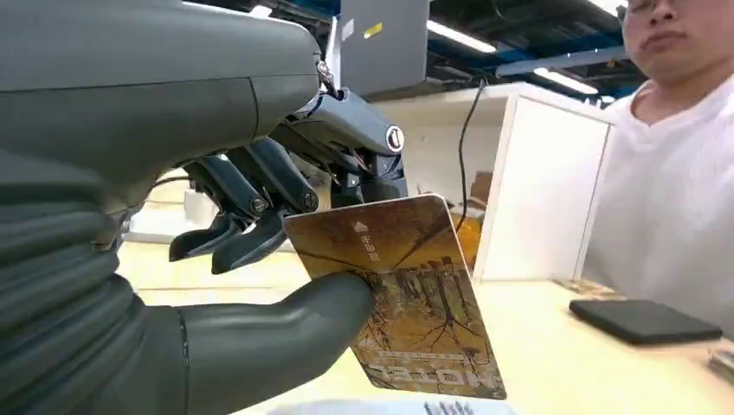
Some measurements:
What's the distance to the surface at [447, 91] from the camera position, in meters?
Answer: 0.559m
